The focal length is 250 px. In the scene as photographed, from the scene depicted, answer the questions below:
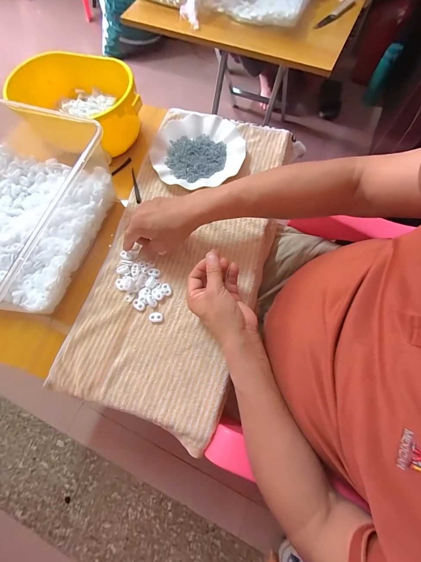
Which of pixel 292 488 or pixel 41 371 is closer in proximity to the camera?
pixel 292 488

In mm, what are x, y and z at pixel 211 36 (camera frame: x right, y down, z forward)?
(1, -655, 696)

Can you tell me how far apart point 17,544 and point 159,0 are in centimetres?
196.0

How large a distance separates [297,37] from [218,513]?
1332 millimetres

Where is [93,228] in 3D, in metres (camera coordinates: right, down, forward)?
(-0.203, -0.090, 0.439)

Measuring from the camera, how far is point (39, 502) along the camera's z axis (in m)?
0.742

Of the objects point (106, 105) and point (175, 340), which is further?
point (106, 105)

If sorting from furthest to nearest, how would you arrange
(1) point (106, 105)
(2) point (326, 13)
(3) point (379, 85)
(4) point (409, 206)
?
1. (3) point (379, 85)
2. (2) point (326, 13)
3. (1) point (106, 105)
4. (4) point (409, 206)

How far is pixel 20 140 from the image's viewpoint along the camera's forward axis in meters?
0.500

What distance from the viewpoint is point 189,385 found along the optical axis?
0.373 metres

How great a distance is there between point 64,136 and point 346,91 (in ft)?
5.042

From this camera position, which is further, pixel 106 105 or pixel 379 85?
pixel 379 85

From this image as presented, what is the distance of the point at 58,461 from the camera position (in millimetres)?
776

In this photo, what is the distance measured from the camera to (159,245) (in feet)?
1.314

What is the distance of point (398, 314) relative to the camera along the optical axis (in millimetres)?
235

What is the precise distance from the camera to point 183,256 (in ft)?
1.428

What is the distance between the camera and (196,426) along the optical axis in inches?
13.89

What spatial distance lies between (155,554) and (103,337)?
2.399ft

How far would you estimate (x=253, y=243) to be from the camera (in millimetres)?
458

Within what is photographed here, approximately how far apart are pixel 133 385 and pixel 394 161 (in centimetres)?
46.5

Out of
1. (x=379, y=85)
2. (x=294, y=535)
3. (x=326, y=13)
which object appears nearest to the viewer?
(x=294, y=535)

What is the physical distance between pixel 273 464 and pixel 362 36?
1850mm

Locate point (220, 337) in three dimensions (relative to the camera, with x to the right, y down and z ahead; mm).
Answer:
(13, 75, 331)
